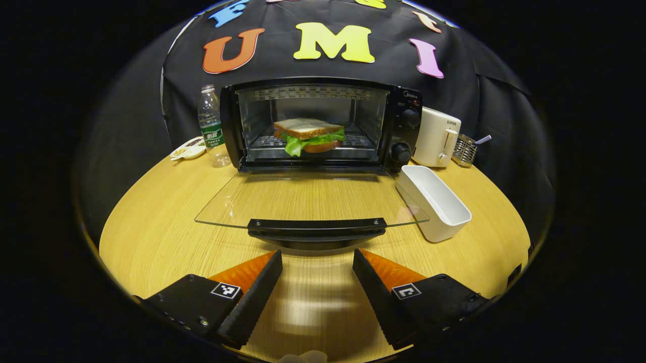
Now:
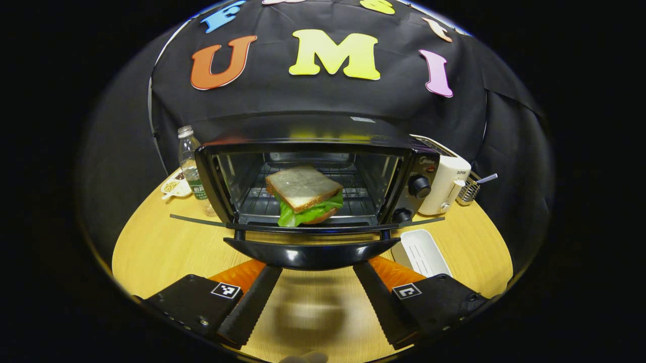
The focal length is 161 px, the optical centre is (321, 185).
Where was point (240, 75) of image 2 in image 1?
[250, 61]
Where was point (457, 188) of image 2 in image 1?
[451, 139]
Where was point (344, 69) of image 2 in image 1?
[342, 54]
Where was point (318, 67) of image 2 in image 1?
[319, 53]
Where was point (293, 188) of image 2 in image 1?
[299, 126]
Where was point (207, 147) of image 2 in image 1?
[232, 86]
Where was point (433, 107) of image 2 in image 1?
[427, 87]
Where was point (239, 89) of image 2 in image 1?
[249, 72]
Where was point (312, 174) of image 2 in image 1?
[315, 121]
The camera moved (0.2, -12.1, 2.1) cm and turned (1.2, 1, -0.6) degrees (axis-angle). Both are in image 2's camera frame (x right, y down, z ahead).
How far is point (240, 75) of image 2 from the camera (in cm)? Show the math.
In image 1: (250, 61)
Lens distortion: too large to triangulate
Estimated depth ≈ 39.8 cm
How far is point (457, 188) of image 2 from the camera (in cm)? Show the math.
In image 1: (451, 139)
Lens distortion: too large to triangulate
Estimated depth ≈ 25.2 cm
